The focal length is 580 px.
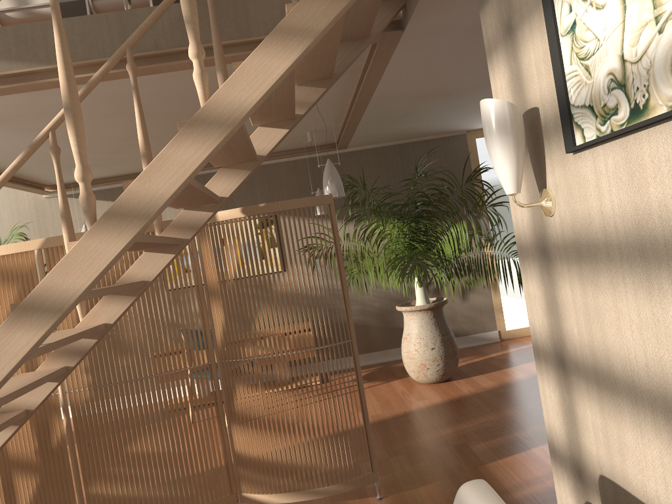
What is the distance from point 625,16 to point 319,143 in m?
5.21

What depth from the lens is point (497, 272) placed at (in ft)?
17.1

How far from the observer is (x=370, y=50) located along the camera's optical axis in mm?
3419

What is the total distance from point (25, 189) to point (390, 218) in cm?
361

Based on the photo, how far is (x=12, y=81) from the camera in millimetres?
2918

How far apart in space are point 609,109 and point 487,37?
2.52 feet

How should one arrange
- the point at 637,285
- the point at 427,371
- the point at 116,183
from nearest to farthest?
the point at 637,285
the point at 427,371
the point at 116,183

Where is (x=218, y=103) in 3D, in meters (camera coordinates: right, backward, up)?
(-0.38, -1.88, 0.48)

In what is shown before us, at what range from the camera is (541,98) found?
159 centimetres

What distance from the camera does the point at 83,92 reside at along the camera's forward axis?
2.77 metres

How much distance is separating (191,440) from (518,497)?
167 centimetres

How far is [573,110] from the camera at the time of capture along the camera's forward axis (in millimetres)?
1403

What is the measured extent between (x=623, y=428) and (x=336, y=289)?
5.07 meters

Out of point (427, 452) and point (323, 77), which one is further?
point (427, 452)

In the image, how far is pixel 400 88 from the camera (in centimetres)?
415

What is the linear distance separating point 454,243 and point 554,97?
11.7ft

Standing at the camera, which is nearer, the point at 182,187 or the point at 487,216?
the point at 182,187

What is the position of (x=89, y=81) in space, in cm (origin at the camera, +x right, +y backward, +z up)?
(-117, -277, 81)

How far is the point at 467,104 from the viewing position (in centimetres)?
507

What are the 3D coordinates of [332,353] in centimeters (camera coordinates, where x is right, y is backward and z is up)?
(-4, -646, -113)

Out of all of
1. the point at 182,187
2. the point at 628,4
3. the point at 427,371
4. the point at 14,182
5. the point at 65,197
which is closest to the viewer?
the point at 628,4

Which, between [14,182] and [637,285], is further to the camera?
[14,182]

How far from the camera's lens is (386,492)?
3.17 m
